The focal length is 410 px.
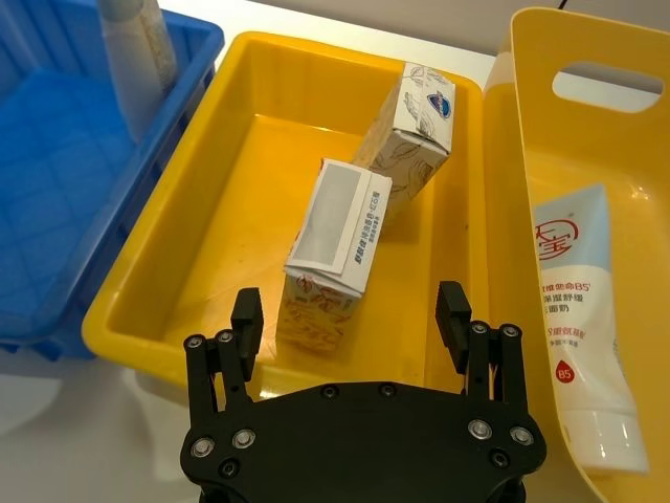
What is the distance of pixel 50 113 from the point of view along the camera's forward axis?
1.025ft

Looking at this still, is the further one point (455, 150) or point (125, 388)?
point (455, 150)

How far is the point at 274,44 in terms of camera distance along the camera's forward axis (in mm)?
286

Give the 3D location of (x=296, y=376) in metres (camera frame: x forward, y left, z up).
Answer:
(0.181, 0.018, -0.056)

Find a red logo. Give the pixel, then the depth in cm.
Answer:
(565, 372), 21.8 cm

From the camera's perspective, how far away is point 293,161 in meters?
0.321

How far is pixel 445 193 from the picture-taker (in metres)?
0.291

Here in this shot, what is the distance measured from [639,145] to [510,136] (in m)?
0.212

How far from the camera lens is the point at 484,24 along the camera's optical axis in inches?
15.76

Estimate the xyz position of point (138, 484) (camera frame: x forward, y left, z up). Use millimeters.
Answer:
(205, 100, -118)

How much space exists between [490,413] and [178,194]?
0.180 metres

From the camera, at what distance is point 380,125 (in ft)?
0.794

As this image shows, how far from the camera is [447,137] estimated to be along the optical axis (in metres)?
0.217

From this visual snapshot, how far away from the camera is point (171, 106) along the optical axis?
0.241 m

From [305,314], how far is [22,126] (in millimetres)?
275

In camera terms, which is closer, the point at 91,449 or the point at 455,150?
the point at 91,449

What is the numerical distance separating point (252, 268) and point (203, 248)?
0.036m

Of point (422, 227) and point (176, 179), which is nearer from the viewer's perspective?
point (176, 179)

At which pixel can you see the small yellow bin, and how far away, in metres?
[199, 210], 0.255 metres
